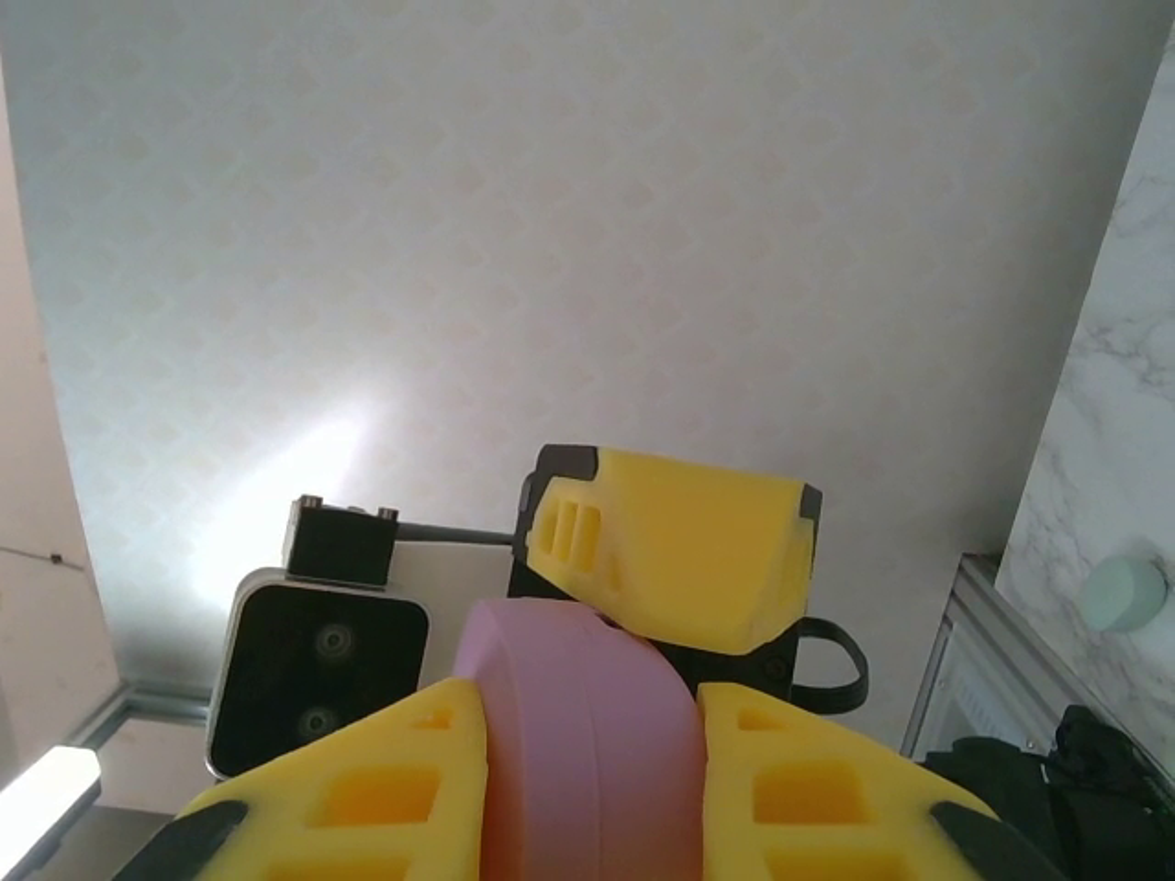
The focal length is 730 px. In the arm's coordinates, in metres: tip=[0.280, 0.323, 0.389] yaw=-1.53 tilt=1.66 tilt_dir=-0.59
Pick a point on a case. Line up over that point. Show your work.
Case: pixel (577, 735)
Going straight down, the gripper lands at: (590, 721)
Error right in the image ~ 0.002 m
Error up in the image ~ -0.019 m
Image right, in the arm's axes = (cos(yaw), sin(yaw)) = (cos(-1.53), sin(-1.53)) = (0.041, -0.999)
Image up, in the arm's axes = (-sin(yaw), cos(yaw)) = (0.999, 0.041)
Move = error right * image right + error up * image up = 0.002 * (0.041, -0.999) + (-0.019) * (0.999, 0.041) = (-0.019, -0.003) m
Goal = tip + move = (0.280, 0.323) + (-0.019, -0.003) = (0.261, 0.320) m
Length of the move = sqrt((-0.019)**2 + (-0.003)**2) = 0.019 m
Lined up to begin with (within 0.02 m)? 0.019 < 0.02, so yes
